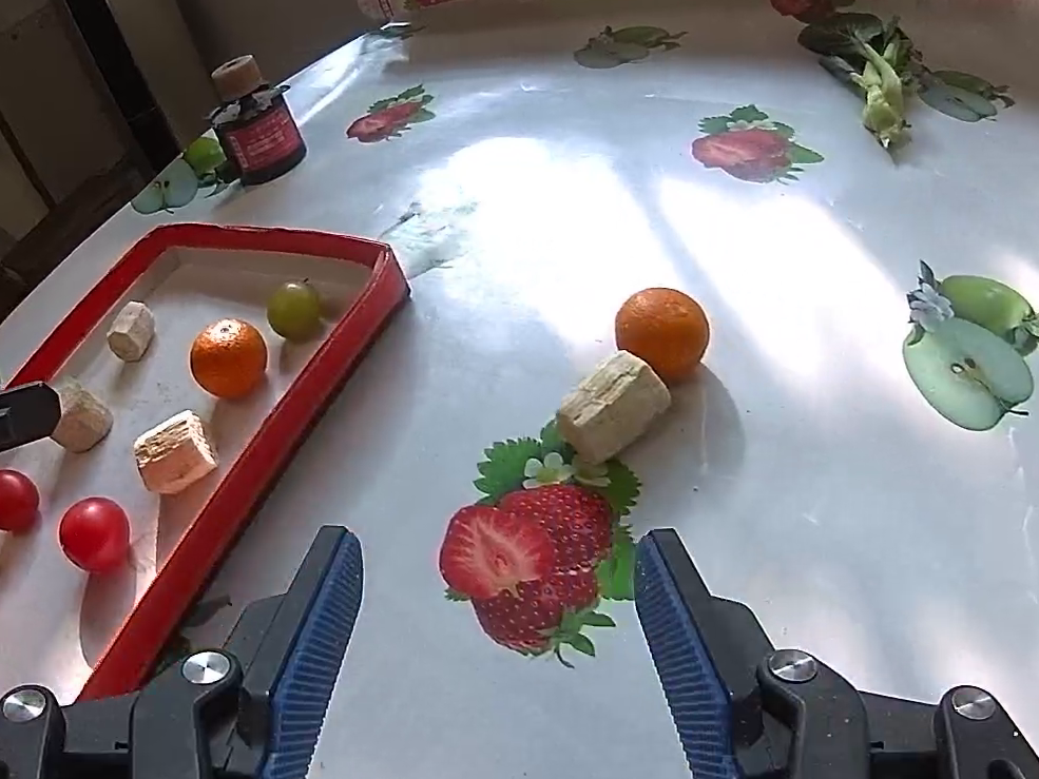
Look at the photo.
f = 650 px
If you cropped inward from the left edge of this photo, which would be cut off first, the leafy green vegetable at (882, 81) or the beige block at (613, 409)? the beige block
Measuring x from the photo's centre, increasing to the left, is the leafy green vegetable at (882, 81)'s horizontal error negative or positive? negative
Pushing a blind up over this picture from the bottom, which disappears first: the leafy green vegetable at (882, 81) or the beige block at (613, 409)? the beige block
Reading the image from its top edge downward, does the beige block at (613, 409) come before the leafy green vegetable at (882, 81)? no
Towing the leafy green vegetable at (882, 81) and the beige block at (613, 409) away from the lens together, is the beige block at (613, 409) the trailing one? yes
